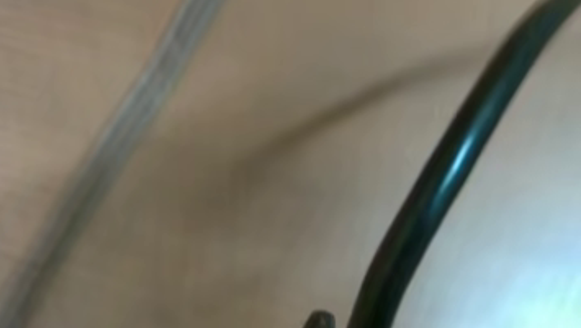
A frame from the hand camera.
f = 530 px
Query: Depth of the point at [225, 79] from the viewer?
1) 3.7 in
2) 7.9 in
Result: 2
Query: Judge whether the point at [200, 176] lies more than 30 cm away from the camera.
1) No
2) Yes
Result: 1
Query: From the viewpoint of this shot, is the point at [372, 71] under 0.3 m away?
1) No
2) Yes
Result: 2
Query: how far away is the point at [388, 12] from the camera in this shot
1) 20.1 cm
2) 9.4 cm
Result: 1
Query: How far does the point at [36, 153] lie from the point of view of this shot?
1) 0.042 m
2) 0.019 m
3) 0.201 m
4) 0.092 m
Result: 3
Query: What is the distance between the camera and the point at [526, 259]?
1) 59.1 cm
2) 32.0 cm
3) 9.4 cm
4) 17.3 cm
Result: 4
